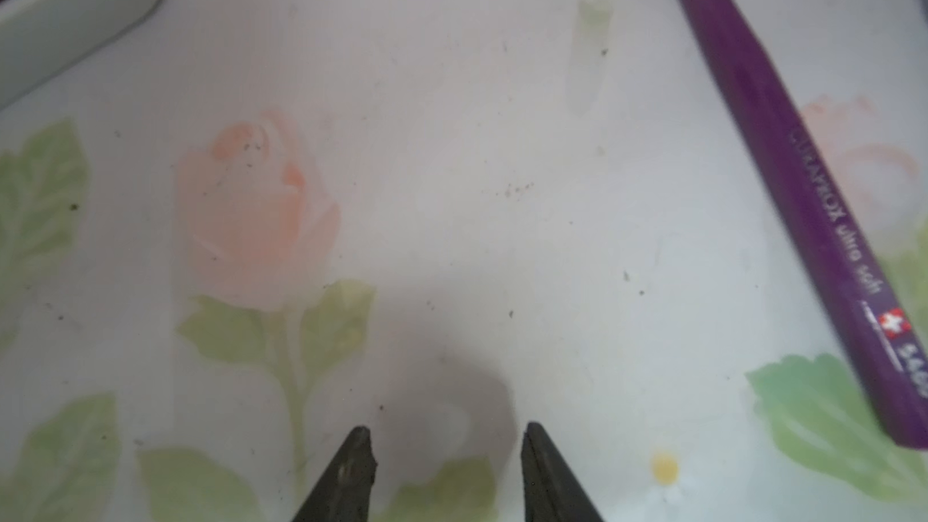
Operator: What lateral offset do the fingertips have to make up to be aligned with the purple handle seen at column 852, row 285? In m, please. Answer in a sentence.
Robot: Seen from the wrist camera, the purple handle seen at column 852, row 285 is offset from the fingertips by 0.10 meters to the right.
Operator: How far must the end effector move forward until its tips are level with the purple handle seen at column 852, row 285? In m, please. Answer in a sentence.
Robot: Projected onto the approach axis, the distance from the fingertips to the purple handle seen at column 852, row 285 comes to 0.02 meters.
